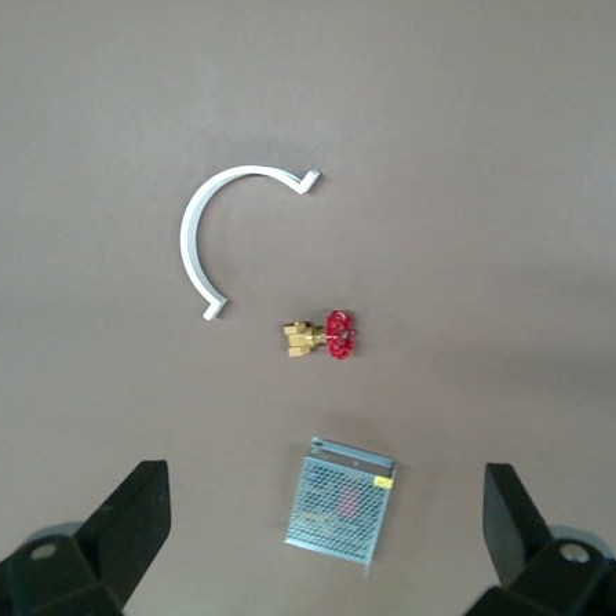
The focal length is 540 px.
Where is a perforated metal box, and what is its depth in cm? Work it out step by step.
Pixel: (345, 485)
Edges: (326, 553), (355, 448)
Apparent size = √((355 − 326)² + (553 − 448)²) = 109 px
Real size ≈ 12.3 cm
Depth = focal length × real size ÷ apparent size = 540 × 12.3 ÷ 109 = 60.9 cm
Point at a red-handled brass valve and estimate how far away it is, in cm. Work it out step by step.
Pixel: (305, 336)
Edges: (287, 334), (354, 334)
Apparent size = 354 − 287 = 67 px
Real size ≈ 7.3 cm
Depth = focal length × real size ÷ apparent size = 540 × 7.3 ÷ 67 = 58.8 cm
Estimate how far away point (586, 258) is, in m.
0.554
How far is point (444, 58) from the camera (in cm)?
53.7
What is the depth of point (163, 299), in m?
0.610
